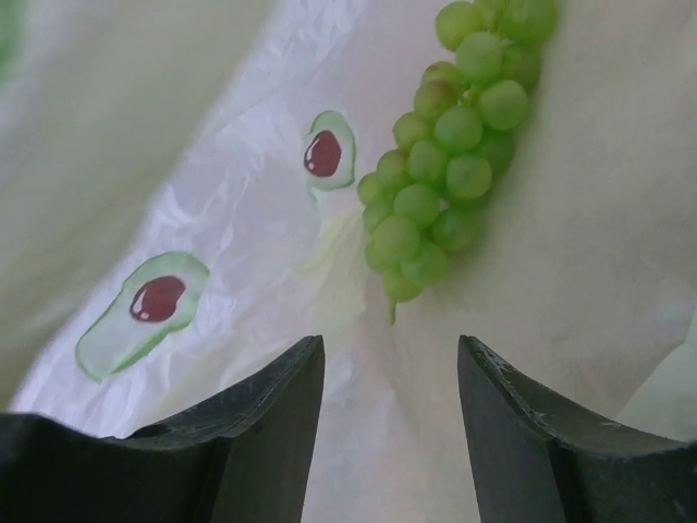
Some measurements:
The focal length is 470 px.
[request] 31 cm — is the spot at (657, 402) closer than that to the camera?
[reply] Yes.
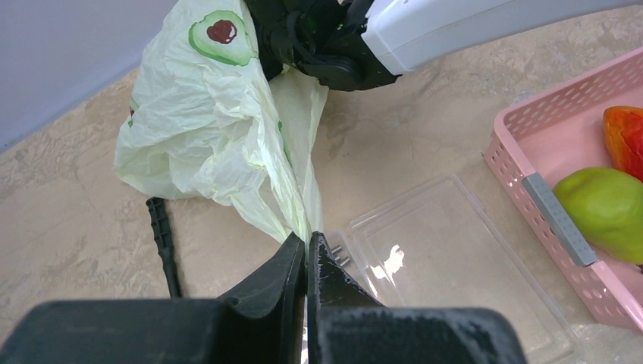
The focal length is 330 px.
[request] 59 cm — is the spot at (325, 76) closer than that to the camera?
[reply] Yes.
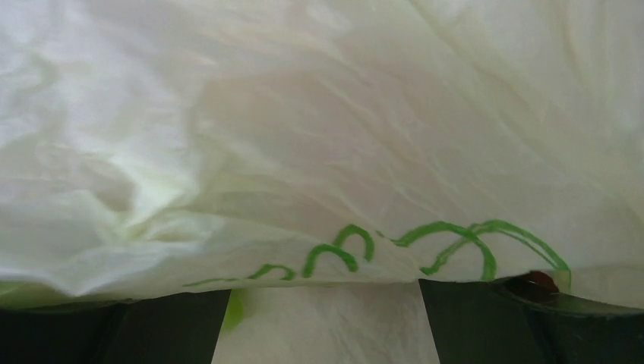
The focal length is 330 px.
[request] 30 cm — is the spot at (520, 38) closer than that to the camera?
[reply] Yes.
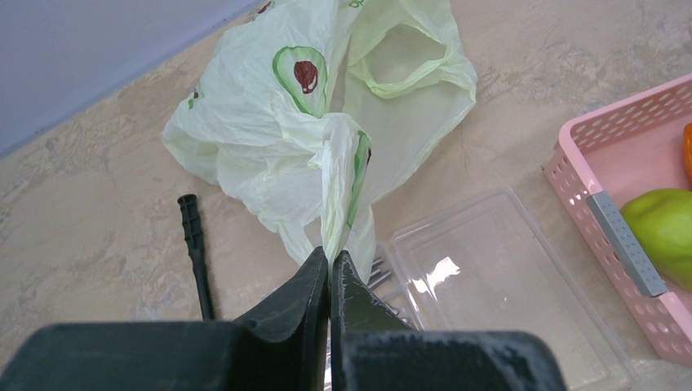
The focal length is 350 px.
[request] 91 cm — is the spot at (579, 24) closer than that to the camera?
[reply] Yes.
